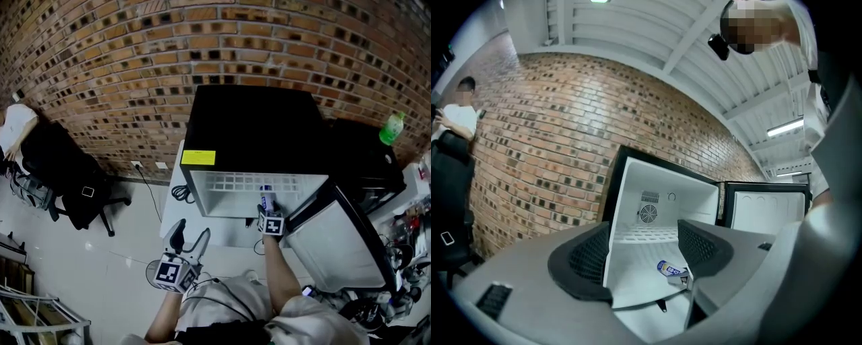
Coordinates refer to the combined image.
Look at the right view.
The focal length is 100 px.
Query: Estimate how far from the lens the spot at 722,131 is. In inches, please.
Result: Estimated at 56.0 in.
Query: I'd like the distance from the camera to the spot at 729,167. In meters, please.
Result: About 1.324 m.
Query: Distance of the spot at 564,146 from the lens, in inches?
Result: Roughly 22.7 in.
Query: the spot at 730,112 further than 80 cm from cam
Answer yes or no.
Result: Yes.
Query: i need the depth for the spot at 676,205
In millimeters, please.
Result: 514 mm.
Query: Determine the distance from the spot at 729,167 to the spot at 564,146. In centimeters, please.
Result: About 200.3 cm apart.
